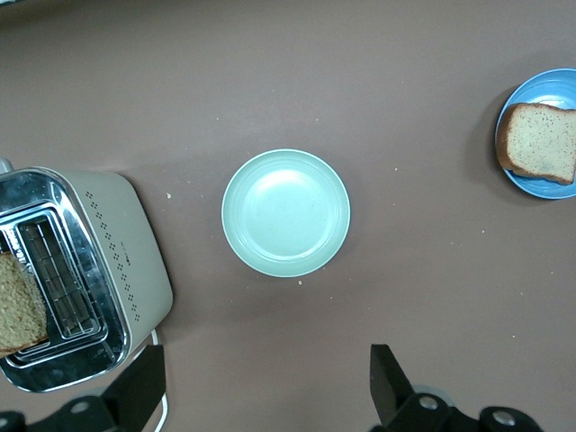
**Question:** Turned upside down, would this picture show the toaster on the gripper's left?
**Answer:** no

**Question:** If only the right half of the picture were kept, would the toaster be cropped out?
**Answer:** yes

